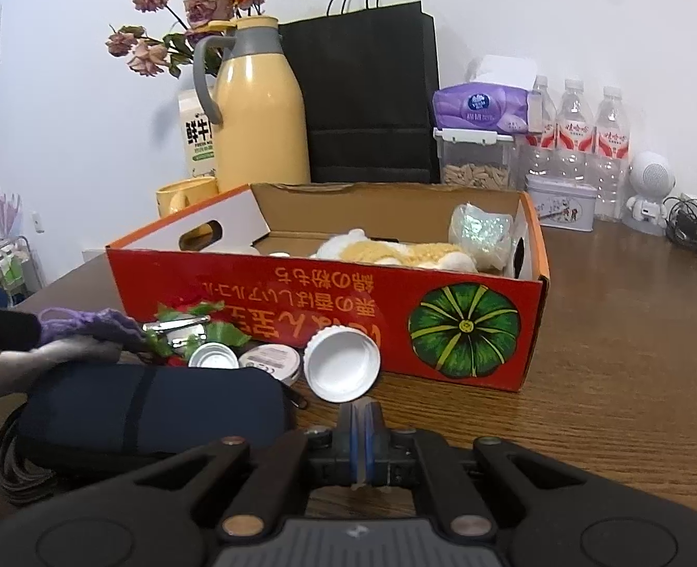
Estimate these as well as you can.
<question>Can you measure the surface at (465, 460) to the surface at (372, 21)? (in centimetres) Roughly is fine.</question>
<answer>60 centimetres</answer>
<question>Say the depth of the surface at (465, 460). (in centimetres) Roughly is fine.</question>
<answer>8 centimetres</answer>
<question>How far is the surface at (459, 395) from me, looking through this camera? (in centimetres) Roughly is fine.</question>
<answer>20 centimetres</answer>
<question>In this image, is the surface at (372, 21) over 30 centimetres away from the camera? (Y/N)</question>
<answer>Y</answer>
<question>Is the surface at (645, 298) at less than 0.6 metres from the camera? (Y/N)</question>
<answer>Y</answer>
